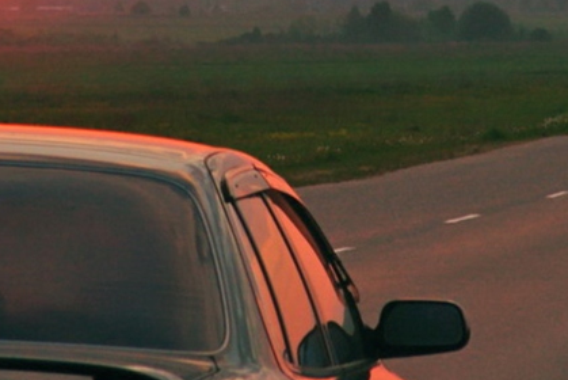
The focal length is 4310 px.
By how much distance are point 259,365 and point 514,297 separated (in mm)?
24992

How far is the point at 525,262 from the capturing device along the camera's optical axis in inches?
1533

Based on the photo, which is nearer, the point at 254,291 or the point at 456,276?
the point at 254,291

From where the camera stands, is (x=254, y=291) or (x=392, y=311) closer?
(x=254, y=291)

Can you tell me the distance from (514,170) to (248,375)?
199ft

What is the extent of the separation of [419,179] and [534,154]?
1536cm

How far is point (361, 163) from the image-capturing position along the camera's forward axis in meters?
73.6

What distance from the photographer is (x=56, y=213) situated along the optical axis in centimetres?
861

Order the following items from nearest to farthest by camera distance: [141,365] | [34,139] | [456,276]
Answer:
1. [141,365]
2. [34,139]
3. [456,276]

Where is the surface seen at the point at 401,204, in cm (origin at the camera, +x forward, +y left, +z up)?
(5343, -146, -18)

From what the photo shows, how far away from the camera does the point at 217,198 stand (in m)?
9.00

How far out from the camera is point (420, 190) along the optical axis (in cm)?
5865

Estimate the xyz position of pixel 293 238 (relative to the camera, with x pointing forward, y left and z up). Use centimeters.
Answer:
(1043, -2, -12)

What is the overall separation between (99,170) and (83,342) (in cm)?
98

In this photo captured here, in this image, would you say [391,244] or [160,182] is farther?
[391,244]

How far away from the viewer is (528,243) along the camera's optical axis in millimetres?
42737

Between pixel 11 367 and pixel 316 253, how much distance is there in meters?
3.82

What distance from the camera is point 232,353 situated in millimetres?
8167

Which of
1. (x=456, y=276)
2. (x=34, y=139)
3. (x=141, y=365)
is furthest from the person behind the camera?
(x=456, y=276)

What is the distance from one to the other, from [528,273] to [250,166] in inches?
1057

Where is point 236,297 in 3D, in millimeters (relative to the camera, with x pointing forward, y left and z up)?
(8424, 93, -211)

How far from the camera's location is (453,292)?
33.7 metres

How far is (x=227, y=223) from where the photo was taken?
8861mm
